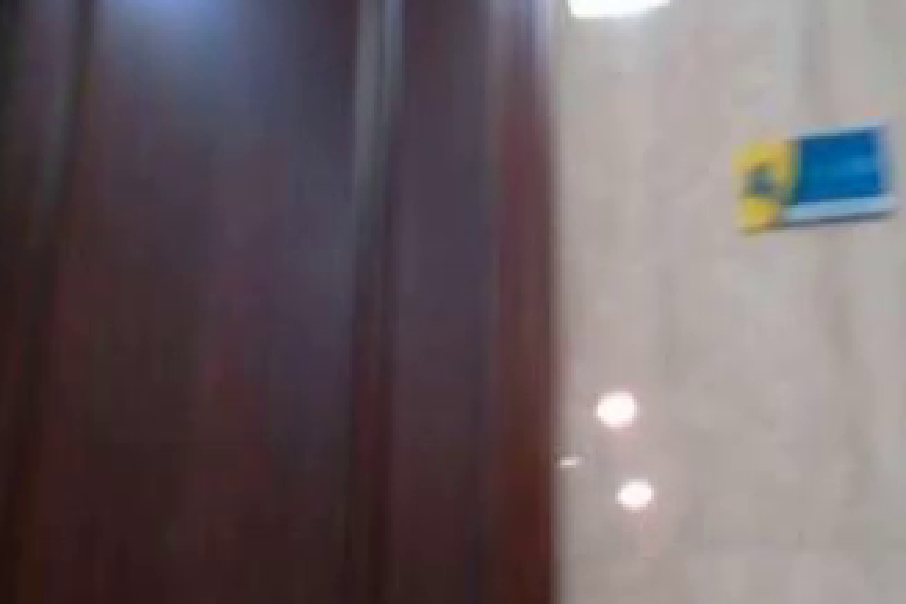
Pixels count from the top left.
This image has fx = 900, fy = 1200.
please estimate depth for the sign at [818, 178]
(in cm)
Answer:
~77.6 cm
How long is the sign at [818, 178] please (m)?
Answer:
~0.124 m
